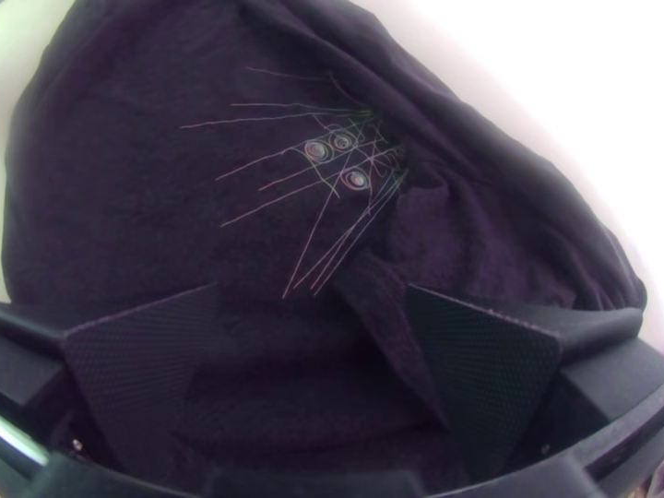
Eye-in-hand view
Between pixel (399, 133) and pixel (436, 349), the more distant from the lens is pixel (399, 133).
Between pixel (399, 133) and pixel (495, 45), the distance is 26 cm.
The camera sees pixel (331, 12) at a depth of 21 cm.
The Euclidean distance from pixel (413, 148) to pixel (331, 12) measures 15 cm.
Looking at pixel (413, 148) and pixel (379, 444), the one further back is pixel (413, 148).
